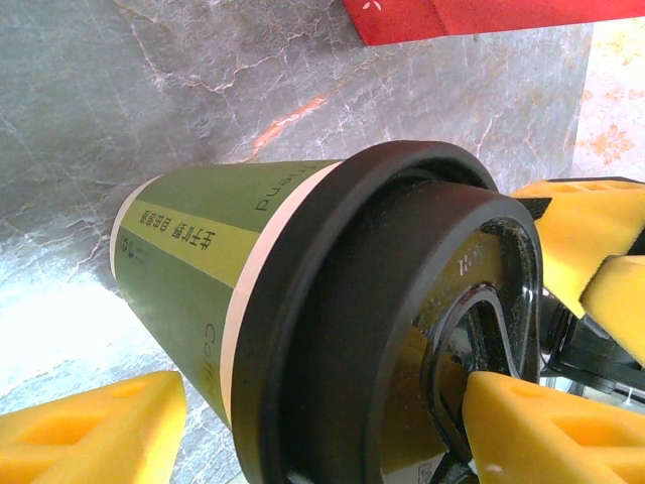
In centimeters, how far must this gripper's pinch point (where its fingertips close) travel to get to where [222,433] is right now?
13.9

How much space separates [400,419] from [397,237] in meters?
0.037

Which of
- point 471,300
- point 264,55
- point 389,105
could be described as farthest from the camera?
point 389,105

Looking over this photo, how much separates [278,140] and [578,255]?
137mm

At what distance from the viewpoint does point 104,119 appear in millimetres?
136

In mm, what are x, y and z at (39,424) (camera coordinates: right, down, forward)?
(-48, 31, 68)

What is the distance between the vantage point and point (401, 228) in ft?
0.241

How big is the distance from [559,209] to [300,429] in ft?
0.417

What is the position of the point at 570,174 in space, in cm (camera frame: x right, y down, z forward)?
(38.7, -10.4, 60.1)

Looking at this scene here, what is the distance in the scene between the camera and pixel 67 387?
146 mm

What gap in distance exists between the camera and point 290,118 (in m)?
0.195

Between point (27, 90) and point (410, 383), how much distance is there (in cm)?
13.7

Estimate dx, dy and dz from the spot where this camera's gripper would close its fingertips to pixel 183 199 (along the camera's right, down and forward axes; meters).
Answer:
(-0.039, -0.047, 0.019)

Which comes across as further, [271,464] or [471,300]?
[471,300]

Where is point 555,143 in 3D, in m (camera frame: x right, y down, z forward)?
(0.312, -0.130, 0.515)

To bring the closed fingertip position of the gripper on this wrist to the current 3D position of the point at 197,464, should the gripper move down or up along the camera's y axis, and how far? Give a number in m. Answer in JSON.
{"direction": "down", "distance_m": 0.077}

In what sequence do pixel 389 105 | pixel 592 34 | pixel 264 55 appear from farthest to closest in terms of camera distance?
pixel 592 34 → pixel 389 105 → pixel 264 55

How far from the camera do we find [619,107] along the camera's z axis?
1.906 feet

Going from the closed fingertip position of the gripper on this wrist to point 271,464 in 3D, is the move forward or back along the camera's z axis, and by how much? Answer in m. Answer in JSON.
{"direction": "back", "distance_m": 0.025}

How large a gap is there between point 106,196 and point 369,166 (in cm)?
10.8

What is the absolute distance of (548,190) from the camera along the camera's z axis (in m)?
0.153

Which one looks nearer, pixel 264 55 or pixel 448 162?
pixel 448 162

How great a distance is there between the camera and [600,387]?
1.193ft

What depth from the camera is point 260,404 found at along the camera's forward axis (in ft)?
0.220

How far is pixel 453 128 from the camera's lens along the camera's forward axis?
1.023 ft

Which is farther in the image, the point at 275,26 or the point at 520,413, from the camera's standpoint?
the point at 275,26

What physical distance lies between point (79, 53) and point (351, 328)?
0.418 feet
